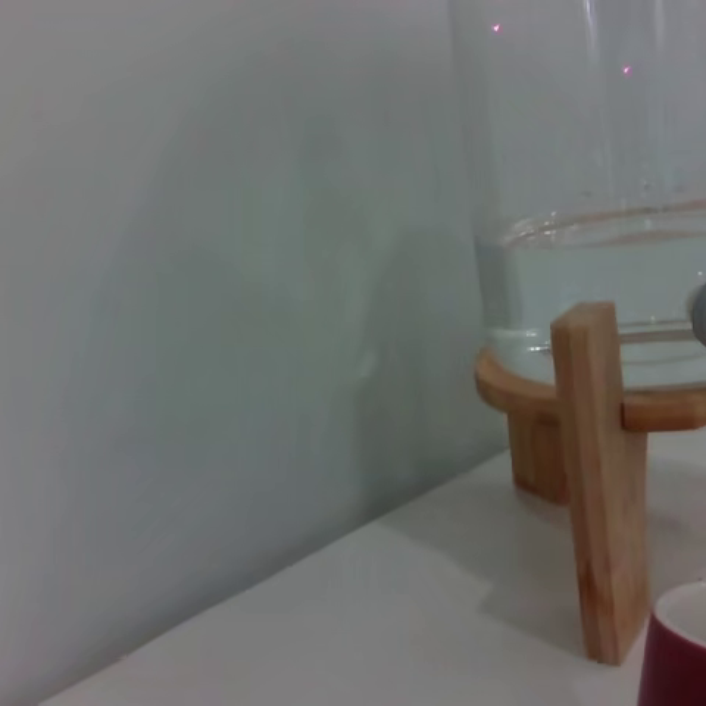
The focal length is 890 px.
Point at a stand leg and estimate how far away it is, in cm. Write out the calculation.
Pixel: (603, 455)
Edge pixels: (589, 305), (627, 652)
Size in the image = √((627 - 589)² + (652 - 305)²) = 349 px
Physical size ≈ 14.2 cm
Distance = focal length · physical size / size in the image = 890 · 14.2 / 349 = 36.2 cm
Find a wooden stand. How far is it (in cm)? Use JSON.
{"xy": [577, 433], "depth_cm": 33.4}
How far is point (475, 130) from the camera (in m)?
0.411
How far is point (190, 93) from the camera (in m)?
0.415
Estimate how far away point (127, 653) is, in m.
0.434
